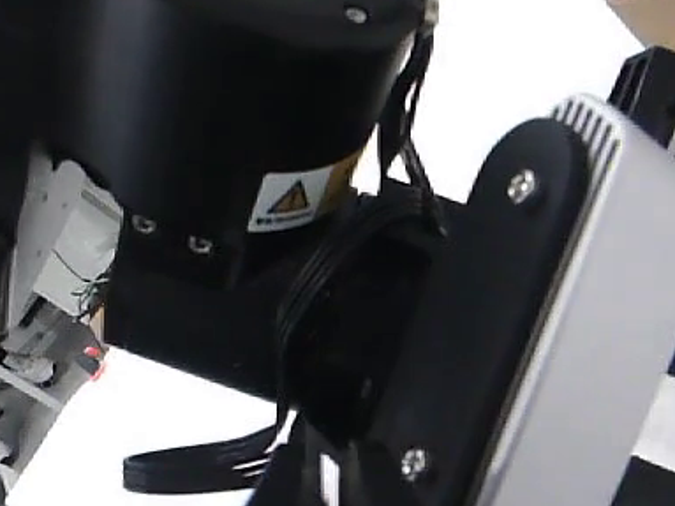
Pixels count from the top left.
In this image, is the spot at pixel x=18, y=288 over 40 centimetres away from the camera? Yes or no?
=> no
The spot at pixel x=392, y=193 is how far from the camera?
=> 17.1 centimetres
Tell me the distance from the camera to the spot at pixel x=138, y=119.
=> 14.2 centimetres
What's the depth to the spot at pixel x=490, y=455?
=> 12.2 centimetres
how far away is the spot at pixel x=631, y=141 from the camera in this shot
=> 12.0 centimetres
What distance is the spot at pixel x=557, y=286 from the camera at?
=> 12.1 centimetres
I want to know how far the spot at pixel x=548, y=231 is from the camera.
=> 12.2 centimetres
